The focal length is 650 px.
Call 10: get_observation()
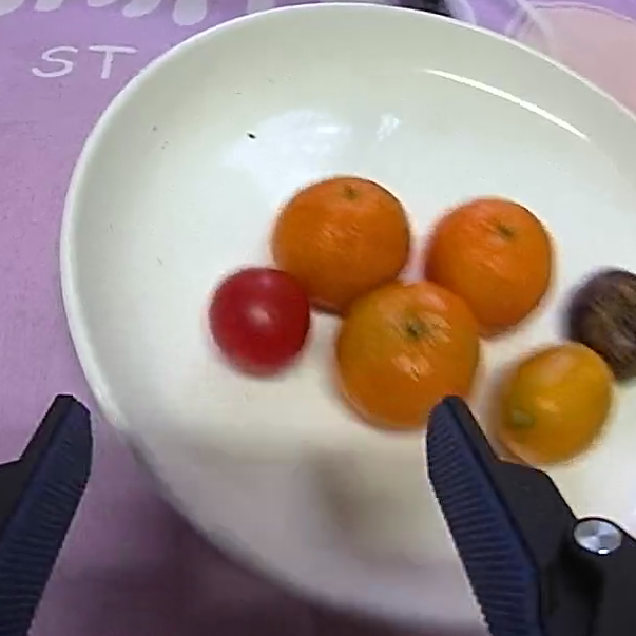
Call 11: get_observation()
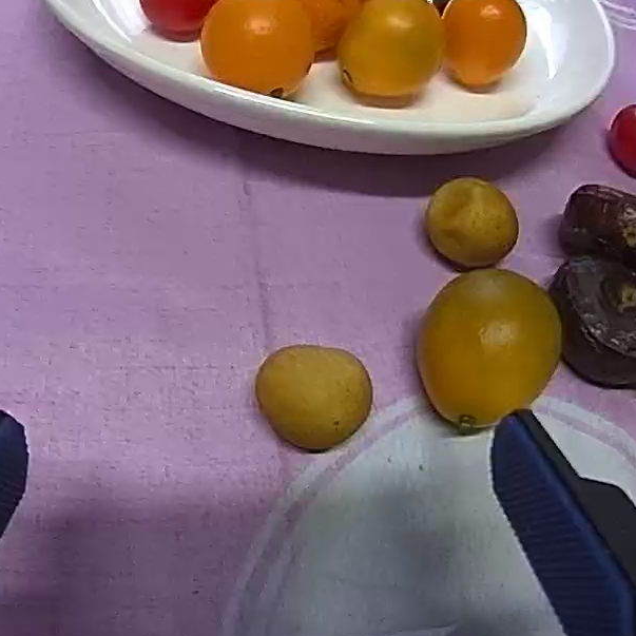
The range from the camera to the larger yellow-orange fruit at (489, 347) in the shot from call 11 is fifteen centimetres.
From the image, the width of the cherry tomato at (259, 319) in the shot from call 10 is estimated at three centimetres.
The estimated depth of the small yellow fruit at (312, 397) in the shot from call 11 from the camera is fourteen centimetres.
